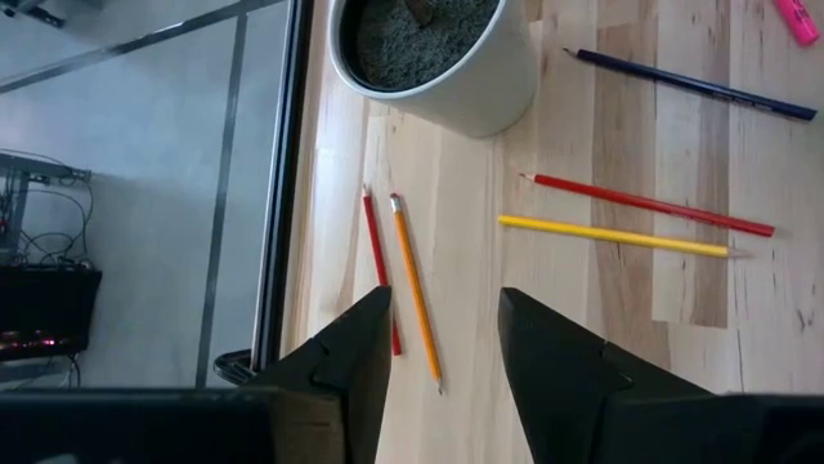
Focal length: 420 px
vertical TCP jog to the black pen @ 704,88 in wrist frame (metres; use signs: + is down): -0.054
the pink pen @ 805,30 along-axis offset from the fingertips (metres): 0.204
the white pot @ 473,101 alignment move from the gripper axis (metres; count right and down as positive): [0.029, -0.044]
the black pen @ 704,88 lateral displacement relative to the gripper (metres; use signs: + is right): 0.196
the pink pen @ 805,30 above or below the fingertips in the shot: above
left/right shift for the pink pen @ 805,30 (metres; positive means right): 0.244
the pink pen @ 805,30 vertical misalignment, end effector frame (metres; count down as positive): -0.089
